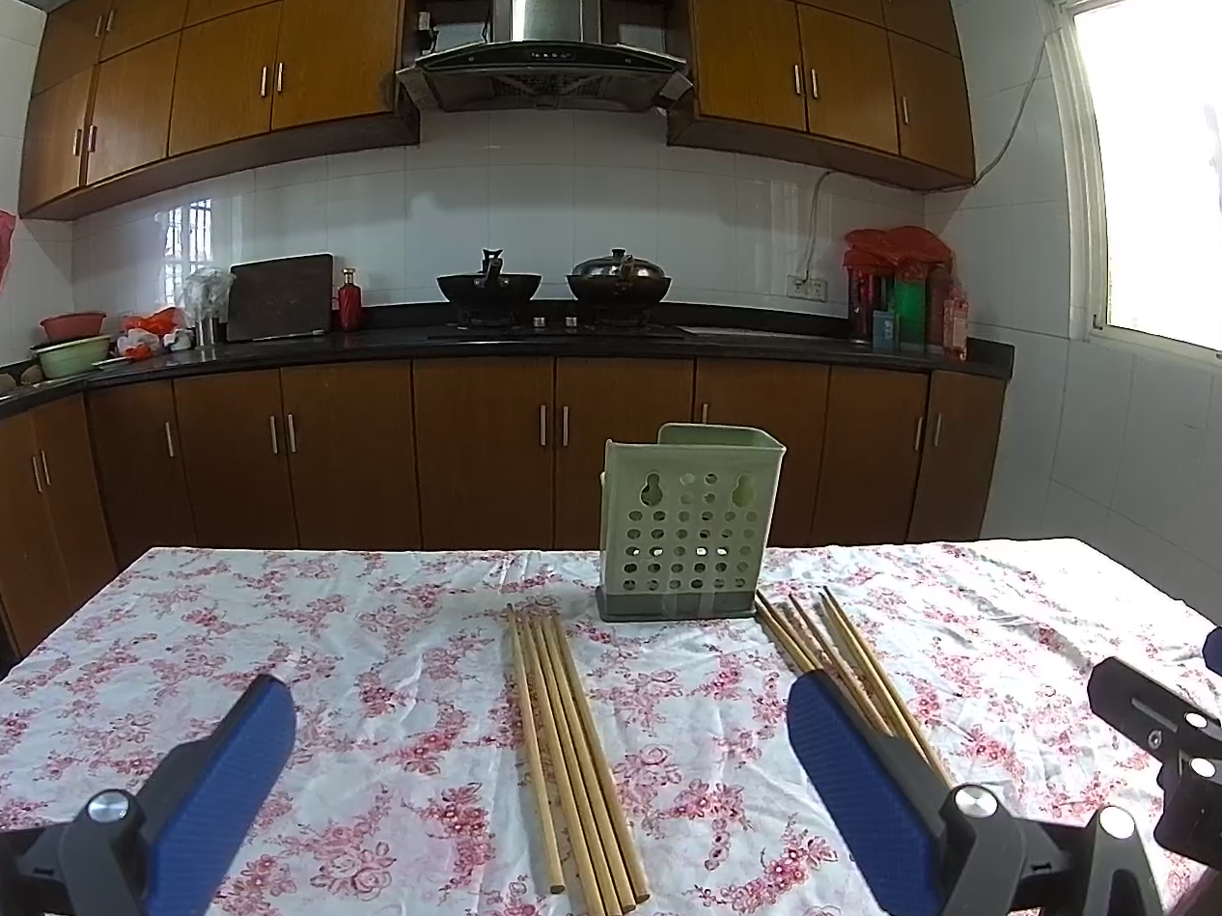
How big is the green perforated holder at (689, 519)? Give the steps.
True size ≈ 15.9 cm
Opposite edges: (687, 620), (695, 424)
Size in pixels = √((695 - 687)² + (620 - 424)²) = 196 px
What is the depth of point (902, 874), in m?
0.06
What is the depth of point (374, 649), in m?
0.42
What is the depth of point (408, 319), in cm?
199.3
